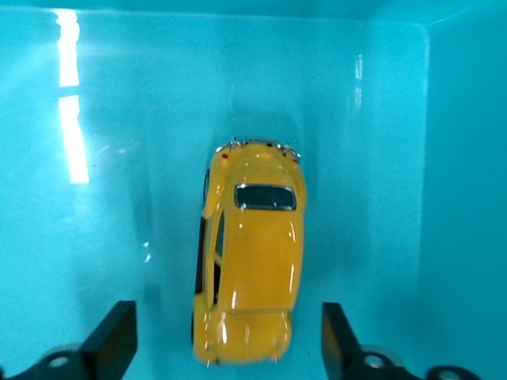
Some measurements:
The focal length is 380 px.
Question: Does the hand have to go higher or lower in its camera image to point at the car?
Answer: Up.

